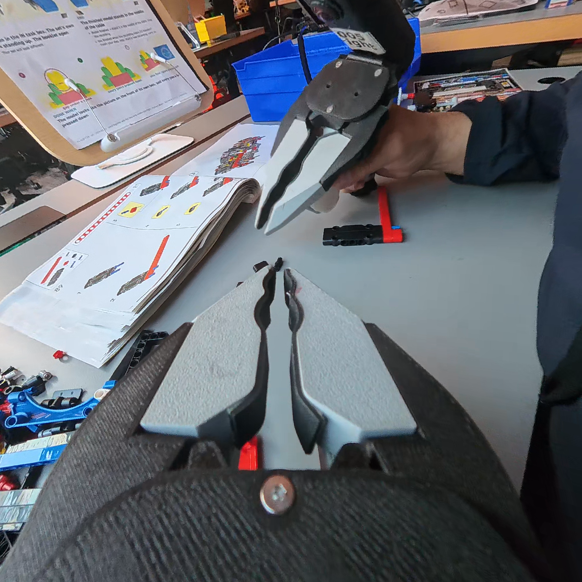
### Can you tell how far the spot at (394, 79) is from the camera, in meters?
about 0.223m

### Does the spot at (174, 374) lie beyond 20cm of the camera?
no

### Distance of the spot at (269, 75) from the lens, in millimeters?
about 528mm

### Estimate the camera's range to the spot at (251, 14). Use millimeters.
about 4194mm

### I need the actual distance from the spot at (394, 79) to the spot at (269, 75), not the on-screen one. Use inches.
about 15.8in

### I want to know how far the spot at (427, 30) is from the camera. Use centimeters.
about 60.8cm

